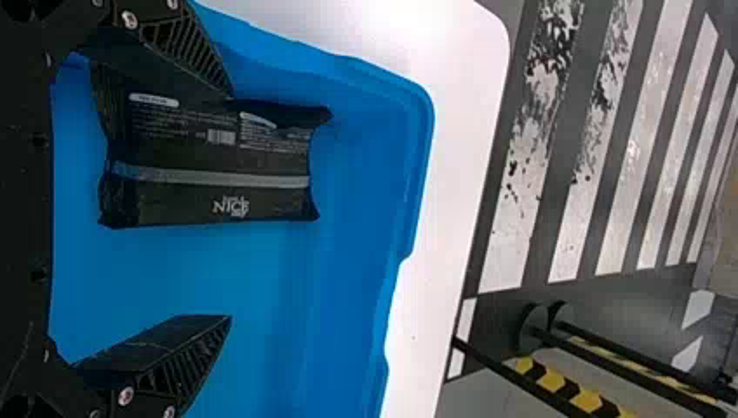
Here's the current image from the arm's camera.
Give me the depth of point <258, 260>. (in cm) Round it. Maybe 28cm.
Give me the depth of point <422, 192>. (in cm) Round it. Maybe 26cm.
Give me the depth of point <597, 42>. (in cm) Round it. Maybe 209cm.
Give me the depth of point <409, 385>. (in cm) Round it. Maybe 42cm.
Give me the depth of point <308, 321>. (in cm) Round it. Maybe 31cm.
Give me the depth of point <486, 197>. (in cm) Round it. Maybe 174cm.
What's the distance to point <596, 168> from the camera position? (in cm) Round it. Depth: 240cm.
